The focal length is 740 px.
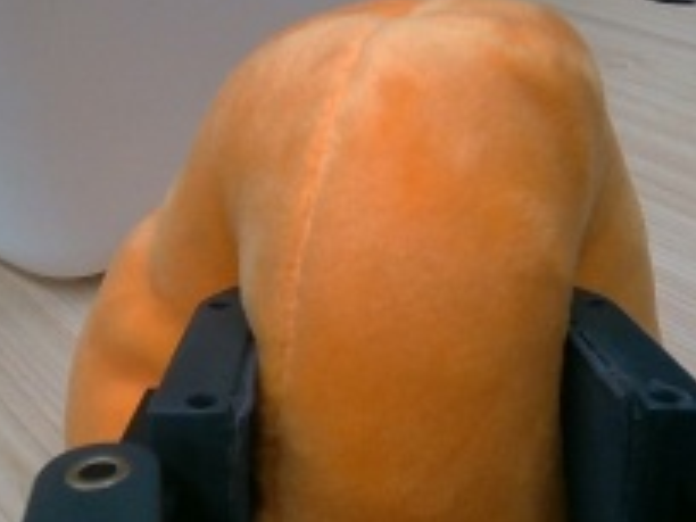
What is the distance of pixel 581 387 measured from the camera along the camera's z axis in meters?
0.08

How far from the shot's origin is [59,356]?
236 millimetres

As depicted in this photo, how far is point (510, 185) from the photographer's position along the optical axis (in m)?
0.08

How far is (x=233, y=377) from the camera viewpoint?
0.250ft

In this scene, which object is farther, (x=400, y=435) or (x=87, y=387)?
(x=87, y=387)

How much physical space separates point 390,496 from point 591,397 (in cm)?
2.3

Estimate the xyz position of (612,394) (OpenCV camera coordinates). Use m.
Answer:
(0.026, 0.013, 0.072)

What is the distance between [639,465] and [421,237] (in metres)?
0.03

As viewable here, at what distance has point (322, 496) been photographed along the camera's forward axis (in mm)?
75

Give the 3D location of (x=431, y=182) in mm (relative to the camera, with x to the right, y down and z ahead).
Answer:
(9, -8, 79)

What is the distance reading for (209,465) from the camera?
0.229 ft

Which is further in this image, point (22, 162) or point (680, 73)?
point (680, 73)

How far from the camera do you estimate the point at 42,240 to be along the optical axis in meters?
0.24

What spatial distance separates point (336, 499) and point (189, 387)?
0.74 inches

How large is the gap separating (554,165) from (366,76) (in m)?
0.02

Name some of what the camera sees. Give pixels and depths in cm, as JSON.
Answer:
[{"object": "soft pumpkin", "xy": [421, 189], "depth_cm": 7.9}]

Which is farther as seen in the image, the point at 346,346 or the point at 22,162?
the point at 22,162

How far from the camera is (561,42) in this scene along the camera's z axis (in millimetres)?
90
